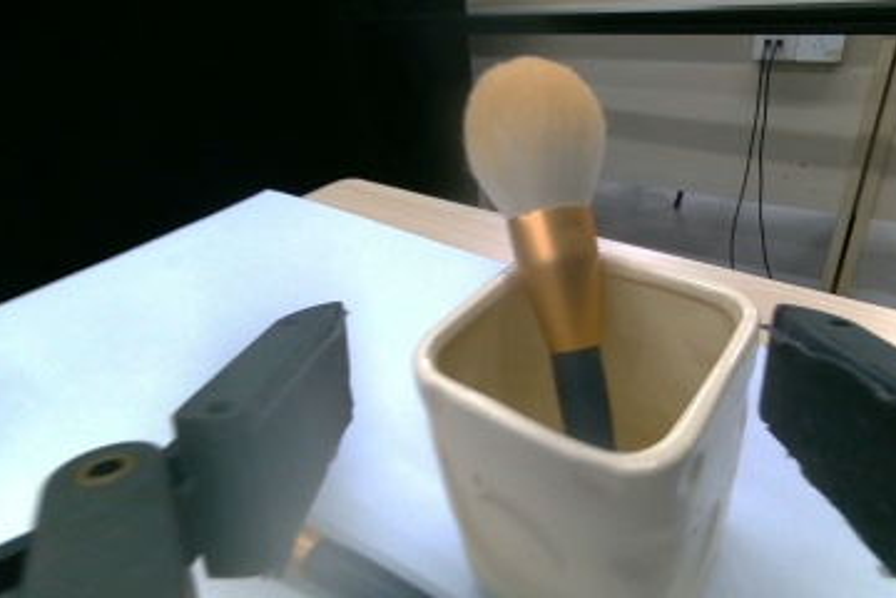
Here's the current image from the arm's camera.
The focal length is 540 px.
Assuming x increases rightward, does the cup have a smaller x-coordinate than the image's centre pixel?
no
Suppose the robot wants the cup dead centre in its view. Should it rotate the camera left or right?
right
